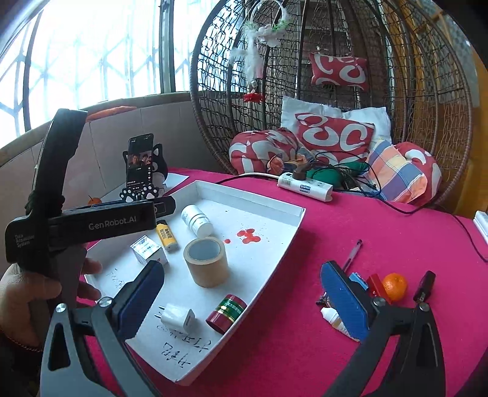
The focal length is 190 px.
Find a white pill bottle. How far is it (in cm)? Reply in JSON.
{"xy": [197, 220], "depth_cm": 29.7}
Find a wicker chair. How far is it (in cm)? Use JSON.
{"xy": [335, 92], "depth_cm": 79.0}
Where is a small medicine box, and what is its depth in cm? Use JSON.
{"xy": [148, 250], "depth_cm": 23.6}
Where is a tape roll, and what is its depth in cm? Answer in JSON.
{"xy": [206, 262], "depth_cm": 20.2}
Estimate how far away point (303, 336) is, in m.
0.158
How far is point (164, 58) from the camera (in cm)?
60.2
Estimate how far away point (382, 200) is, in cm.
33.6
